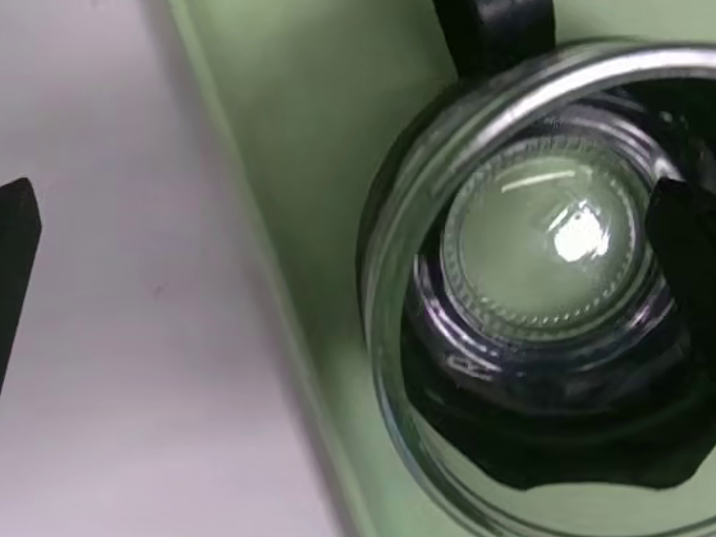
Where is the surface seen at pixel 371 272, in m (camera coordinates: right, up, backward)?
(0.002, -0.001, -0.124)

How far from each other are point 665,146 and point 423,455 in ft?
0.24

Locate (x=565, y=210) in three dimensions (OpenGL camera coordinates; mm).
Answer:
(40, 11, -164)

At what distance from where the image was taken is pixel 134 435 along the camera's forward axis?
0.572 feet

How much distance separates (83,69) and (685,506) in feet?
0.50

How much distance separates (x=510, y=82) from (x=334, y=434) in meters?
0.09

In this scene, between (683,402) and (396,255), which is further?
(683,402)

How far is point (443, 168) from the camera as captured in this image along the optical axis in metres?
0.11

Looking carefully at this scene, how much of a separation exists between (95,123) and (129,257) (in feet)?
0.09

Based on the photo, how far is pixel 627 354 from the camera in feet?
0.53

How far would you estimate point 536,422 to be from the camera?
0.15 m

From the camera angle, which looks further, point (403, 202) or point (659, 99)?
point (659, 99)

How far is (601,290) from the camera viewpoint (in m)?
0.17

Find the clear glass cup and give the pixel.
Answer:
(646, 307)

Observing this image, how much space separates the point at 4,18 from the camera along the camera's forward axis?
0.15 metres

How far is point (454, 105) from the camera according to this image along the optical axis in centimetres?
12.2

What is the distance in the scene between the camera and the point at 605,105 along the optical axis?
0.495 ft
